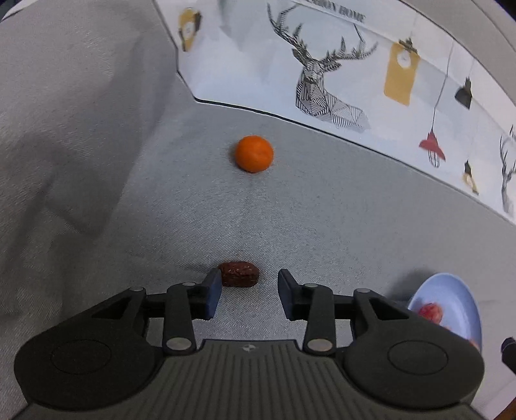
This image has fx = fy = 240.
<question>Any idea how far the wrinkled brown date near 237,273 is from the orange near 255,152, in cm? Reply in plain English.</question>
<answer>Best guess: 11.2 centimetres.</answer>
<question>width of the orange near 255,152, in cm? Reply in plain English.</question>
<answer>I'd put it at 3.7 centimetres.</answer>
